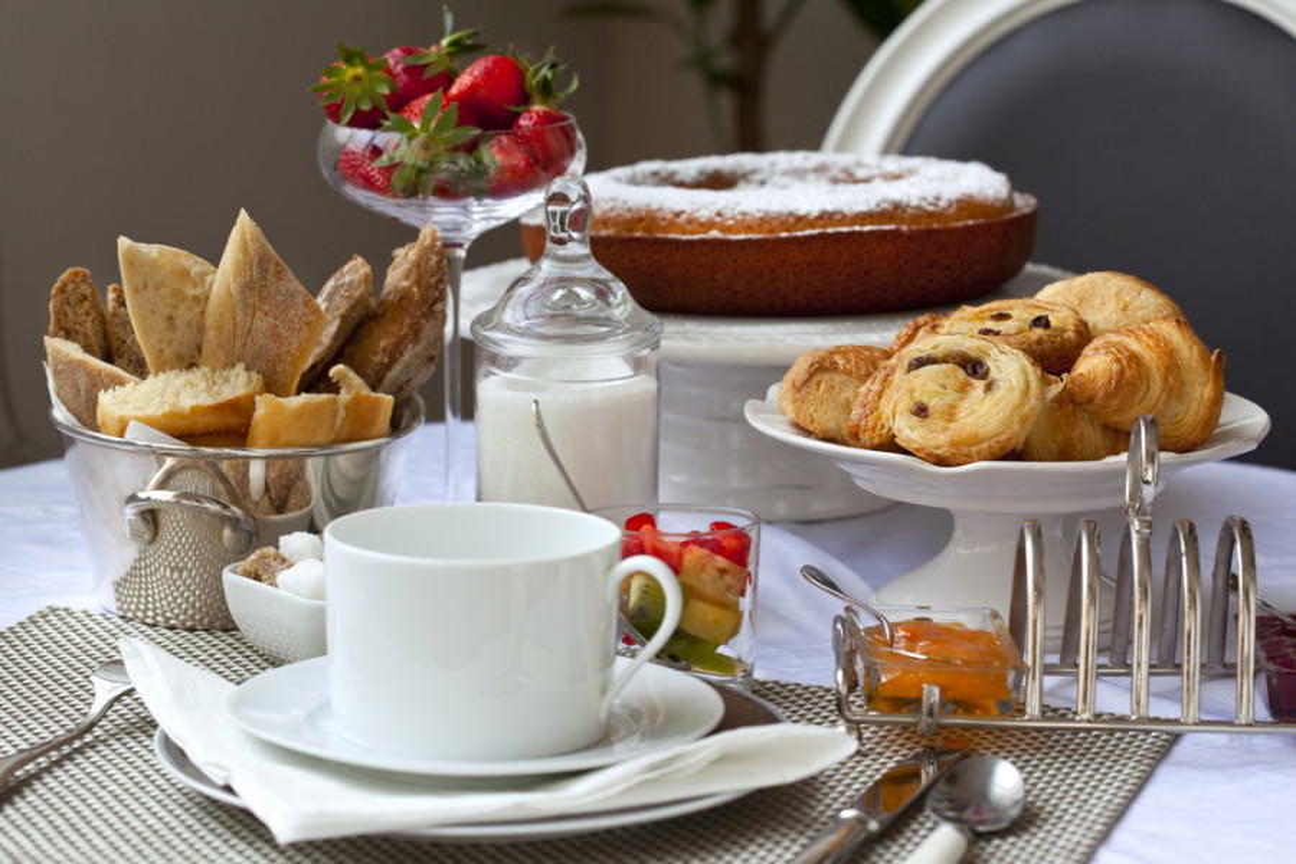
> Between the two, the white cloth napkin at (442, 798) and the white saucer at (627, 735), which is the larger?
white cloth napkin
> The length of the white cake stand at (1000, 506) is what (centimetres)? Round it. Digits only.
21
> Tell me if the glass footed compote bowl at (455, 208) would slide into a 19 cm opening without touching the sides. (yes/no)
yes
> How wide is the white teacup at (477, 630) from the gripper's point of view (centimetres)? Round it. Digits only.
8
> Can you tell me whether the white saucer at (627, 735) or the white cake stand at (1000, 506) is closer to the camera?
white saucer
